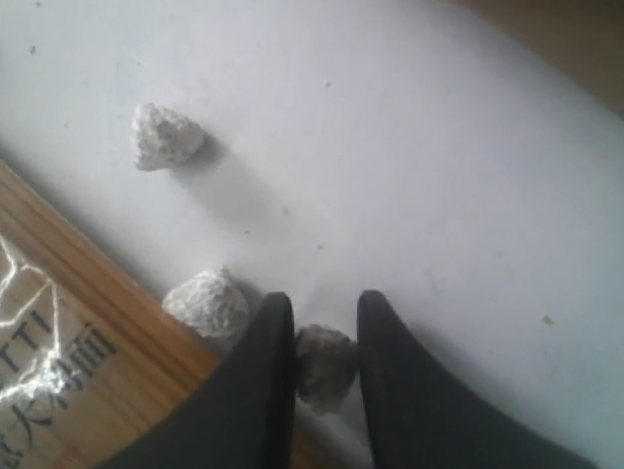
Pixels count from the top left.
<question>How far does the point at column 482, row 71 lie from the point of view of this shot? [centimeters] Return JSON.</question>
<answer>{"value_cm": 12.1}</answer>
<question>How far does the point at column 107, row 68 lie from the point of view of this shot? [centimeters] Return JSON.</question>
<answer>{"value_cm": 14.5}</answer>
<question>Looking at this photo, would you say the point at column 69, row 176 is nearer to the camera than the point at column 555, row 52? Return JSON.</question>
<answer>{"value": false}</answer>
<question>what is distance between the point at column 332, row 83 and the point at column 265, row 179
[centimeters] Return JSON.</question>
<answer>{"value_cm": 3.1}</answer>
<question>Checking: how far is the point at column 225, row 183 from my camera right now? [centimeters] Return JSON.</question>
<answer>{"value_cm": 13.8}</answer>
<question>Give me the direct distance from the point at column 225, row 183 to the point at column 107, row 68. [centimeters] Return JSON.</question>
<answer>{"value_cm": 5.0}</answer>
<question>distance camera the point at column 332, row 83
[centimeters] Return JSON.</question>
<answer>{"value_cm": 13.0}</answer>
